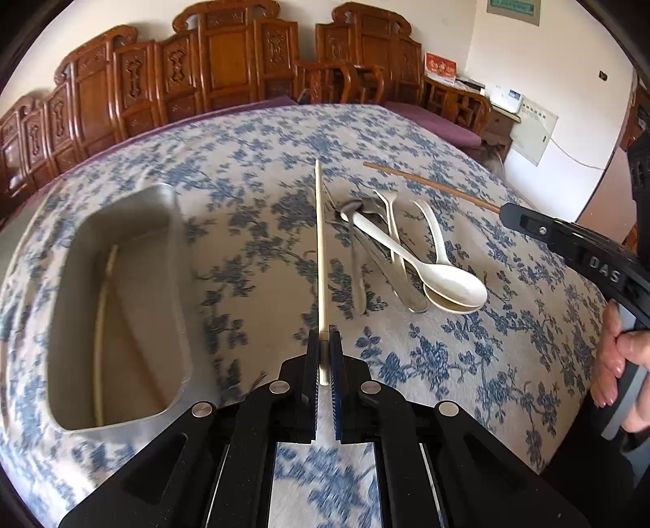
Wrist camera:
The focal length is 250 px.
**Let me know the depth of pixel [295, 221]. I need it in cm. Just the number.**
24.4

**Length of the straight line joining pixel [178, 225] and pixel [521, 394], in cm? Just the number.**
32.0

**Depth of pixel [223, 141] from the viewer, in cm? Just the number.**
37.9

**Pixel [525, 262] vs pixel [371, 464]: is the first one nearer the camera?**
No.

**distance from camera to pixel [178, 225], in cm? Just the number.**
17.7

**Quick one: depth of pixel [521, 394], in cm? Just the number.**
14.3

